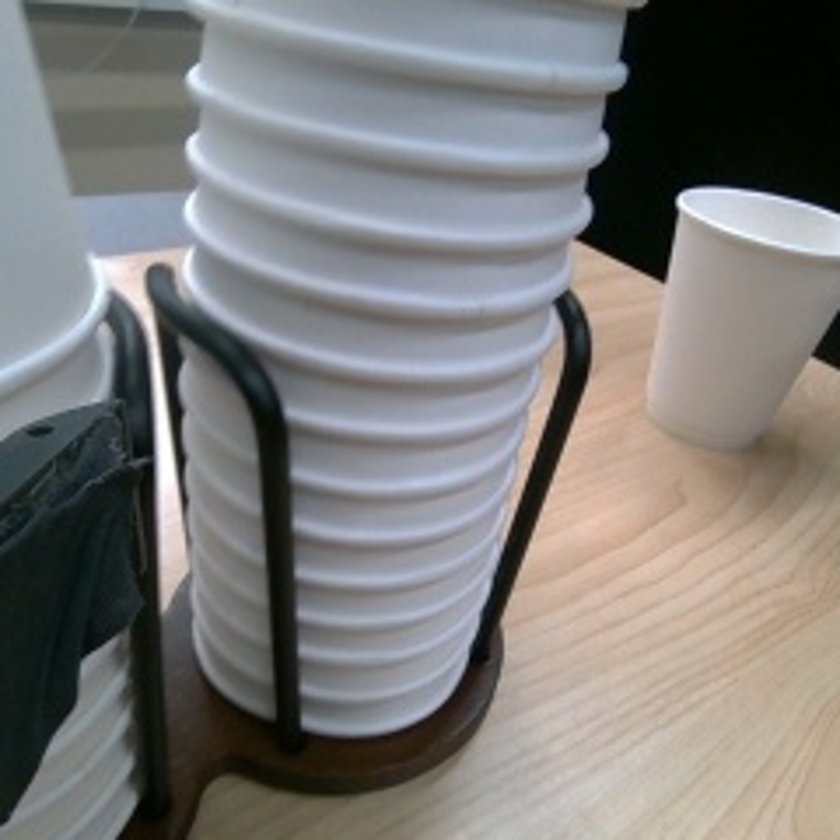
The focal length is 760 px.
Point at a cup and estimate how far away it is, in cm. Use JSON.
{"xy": [768, 257], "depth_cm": 31.6}
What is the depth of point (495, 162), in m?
0.13
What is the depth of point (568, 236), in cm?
15.0
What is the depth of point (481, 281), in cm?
14.2
